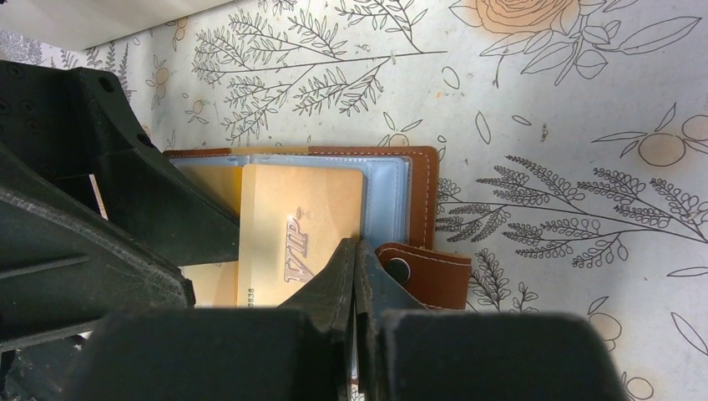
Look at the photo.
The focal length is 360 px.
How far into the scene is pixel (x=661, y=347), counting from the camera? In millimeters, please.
112
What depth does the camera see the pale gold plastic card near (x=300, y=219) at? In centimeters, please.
15.5
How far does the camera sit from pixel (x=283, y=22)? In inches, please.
7.3
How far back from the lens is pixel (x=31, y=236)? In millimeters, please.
113
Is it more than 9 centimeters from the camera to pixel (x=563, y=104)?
Yes.
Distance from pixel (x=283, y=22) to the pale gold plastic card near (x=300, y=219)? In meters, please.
0.105
